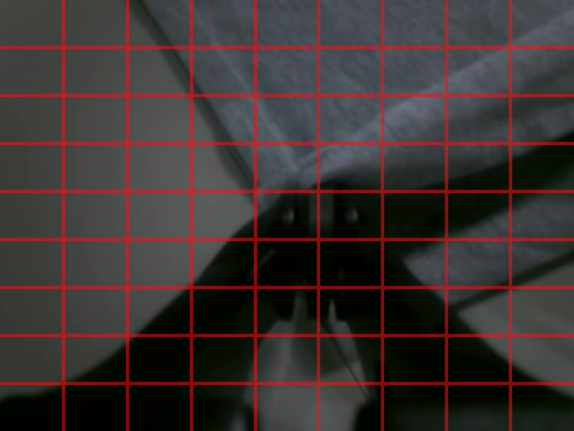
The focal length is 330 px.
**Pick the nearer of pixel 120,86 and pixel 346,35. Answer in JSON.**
{"answer": "pixel 346,35"}

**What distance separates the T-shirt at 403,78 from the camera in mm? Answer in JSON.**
{"answer_mm": 135}

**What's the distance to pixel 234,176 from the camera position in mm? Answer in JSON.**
{"answer_mm": 156}

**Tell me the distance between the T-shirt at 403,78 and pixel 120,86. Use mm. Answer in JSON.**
{"answer_mm": 145}

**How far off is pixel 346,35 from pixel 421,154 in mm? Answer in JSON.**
{"answer_mm": 69}

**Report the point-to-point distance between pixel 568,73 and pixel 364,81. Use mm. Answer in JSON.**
{"answer_mm": 74}

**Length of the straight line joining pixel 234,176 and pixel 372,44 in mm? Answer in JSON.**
{"answer_mm": 86}

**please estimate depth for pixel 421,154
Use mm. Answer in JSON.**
{"answer_mm": 114}

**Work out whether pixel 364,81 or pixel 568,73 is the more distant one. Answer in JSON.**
{"answer": "pixel 364,81"}

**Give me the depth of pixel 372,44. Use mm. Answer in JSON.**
{"answer_mm": 140}

